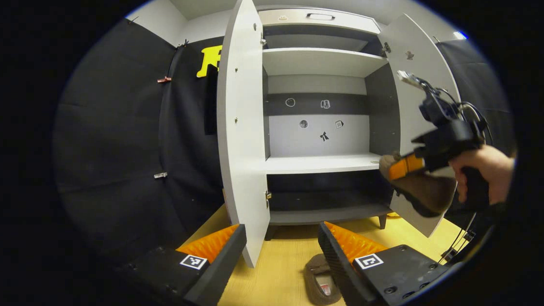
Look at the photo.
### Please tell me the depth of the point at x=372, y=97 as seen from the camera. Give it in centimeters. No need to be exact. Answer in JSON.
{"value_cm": 57}

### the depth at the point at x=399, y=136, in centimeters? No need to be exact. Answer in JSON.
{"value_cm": 40}

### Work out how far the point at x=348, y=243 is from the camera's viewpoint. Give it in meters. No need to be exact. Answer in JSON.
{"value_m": 0.09}

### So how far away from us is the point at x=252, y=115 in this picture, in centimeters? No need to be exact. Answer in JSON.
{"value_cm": 34}

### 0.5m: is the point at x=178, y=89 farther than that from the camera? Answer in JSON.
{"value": true}

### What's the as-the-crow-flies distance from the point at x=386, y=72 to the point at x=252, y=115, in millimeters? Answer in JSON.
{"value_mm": 562}

